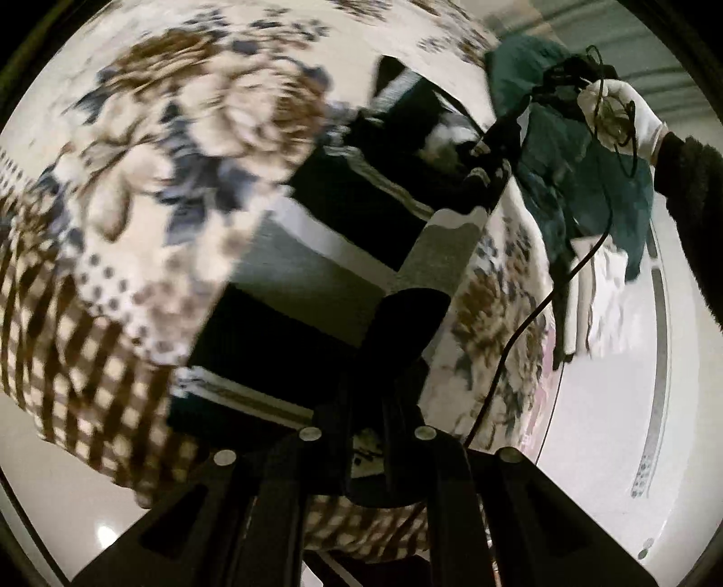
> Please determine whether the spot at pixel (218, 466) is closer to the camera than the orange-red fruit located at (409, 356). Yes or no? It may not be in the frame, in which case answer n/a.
n/a
